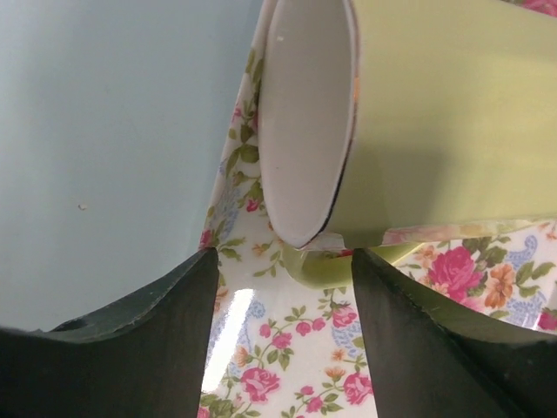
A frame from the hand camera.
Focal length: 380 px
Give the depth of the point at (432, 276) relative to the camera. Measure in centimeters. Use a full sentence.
From the lens, the point at (432, 276) is about 18.8 centimeters away.
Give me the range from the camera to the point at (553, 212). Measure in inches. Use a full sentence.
From where the picture was taken, the point at (553, 212) is about 4.3 inches away.
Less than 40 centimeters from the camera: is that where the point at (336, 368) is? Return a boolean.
true
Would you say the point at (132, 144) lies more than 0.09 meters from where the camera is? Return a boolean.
true
